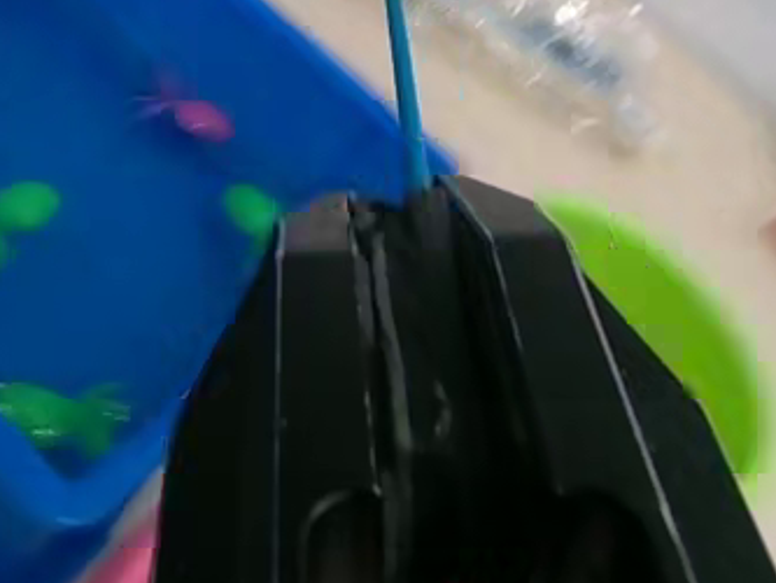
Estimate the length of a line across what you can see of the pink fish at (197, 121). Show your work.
True size ≈ 3.4 cm
Opposite edges: (154, 95), (227, 139)
Size in the image = sqrt((227 - 154)^2 + (139 - 95)^2) = 85 px
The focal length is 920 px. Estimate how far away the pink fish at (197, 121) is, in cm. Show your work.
Depth = focal length * true size / size in the image = 920 * 3.4 / 85 = 36.8 cm
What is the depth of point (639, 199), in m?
0.54
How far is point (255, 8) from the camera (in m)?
0.33
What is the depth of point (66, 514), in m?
0.19
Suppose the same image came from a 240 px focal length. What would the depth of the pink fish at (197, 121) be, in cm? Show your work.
Depth = focal length * true size / size in the image = 240 * 3.4 / 85 = 9.6 cm
